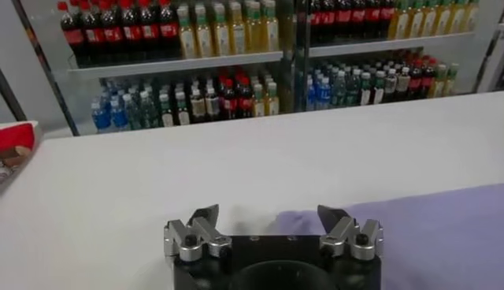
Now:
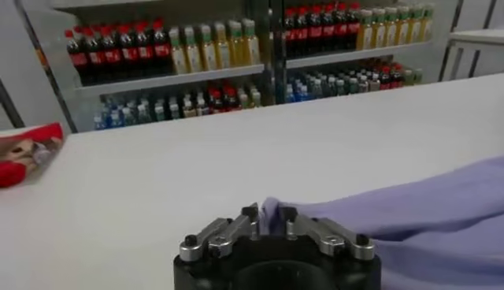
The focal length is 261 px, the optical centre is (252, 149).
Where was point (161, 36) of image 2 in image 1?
[167, 14]
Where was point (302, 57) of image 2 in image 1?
[327, 45]
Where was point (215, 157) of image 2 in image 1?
[240, 193]
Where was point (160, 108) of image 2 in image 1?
[165, 96]
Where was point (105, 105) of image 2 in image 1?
[105, 90]
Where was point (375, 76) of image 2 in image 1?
[405, 69]
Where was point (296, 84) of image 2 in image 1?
[316, 75]
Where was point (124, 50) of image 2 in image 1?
[125, 28]
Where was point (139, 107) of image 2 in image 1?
[142, 94]
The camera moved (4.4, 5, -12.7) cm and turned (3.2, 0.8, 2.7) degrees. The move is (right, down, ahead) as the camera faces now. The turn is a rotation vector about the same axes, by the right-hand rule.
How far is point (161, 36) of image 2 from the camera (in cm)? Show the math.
Same point in image 1: (167, 14)
Lens distortion: small
With the camera's turn undone = (167, 14) rotated by (-3.2, -0.8, -2.7) degrees = (159, 35)
Parallax in x = 159 - 161 = -2 px, too small to triangulate
Depth: about 116.4 cm
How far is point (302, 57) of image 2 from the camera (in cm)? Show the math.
Same point in image 1: (327, 45)
Lens distortion: small
With the camera's turn undone = (327, 45) rotated by (-3.2, -0.8, -2.7) degrees = (317, 59)
Parallax in x = 317 - 302 = 15 px
Pixels from centre = 317 - 252 = 65 px
Depth = (focal length * move right - pixels from centre * move ahead) / parallax = (261 * 4.4 - 65 * (-12.7)) / 15 = (1148.4 - (-825.5)) / 15 = 1973.9 / 15 = 131.6 cm
